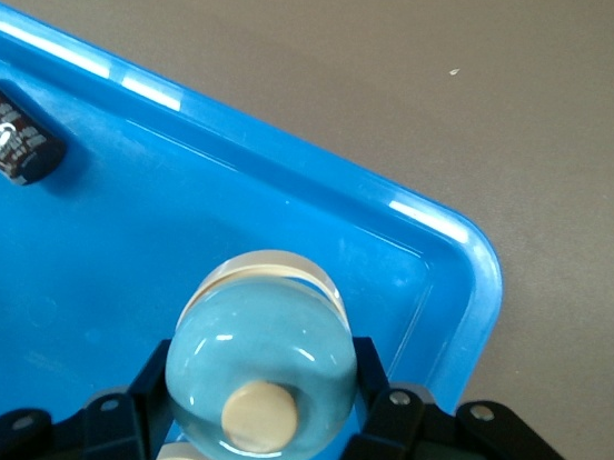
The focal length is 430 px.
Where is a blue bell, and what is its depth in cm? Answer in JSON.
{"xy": [270, 330], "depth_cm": 11.4}
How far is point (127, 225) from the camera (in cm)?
21.9
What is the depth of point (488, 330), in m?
0.183
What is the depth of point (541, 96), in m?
0.215
